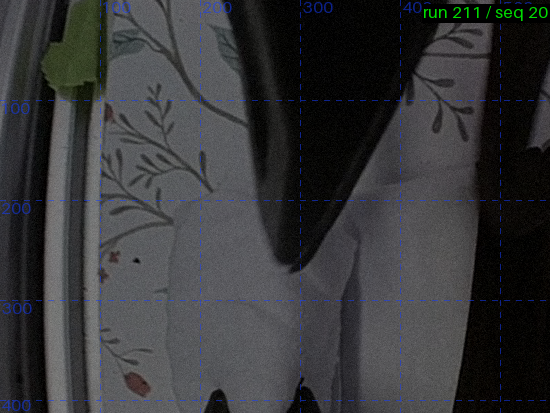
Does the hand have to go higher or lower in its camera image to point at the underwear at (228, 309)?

Up

